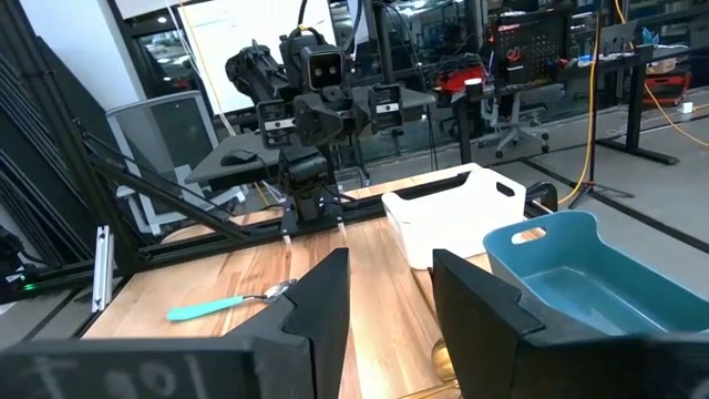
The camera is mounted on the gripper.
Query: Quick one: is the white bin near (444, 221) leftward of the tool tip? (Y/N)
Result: N
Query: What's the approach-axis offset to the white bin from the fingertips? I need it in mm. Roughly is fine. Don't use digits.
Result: Three hundred fifty-eight millimetres
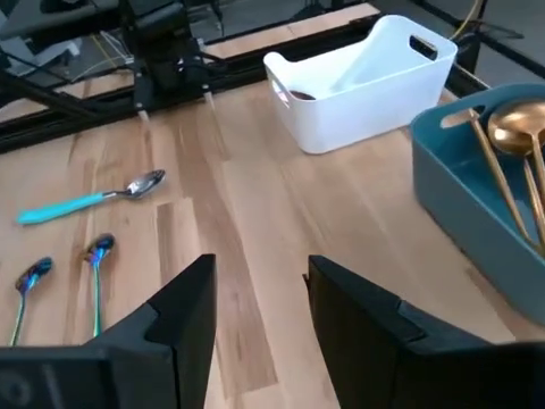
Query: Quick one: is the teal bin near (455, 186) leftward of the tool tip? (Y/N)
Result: N
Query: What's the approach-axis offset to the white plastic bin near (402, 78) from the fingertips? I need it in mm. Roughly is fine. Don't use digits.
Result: Three hundred twenty-seven millimetres
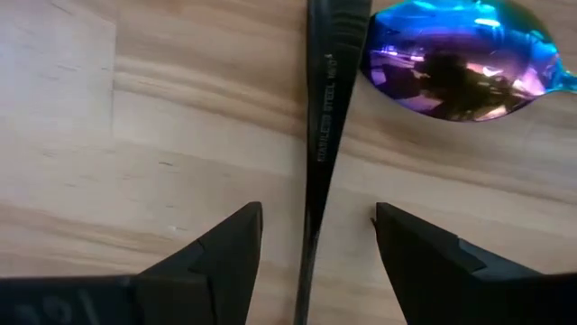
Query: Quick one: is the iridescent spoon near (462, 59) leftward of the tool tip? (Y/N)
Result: N
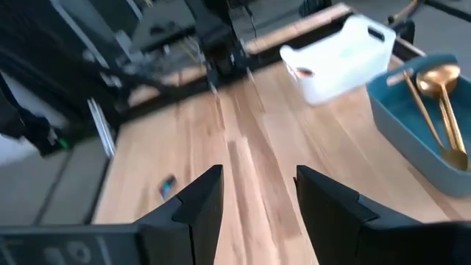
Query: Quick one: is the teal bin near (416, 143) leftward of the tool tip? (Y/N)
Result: N
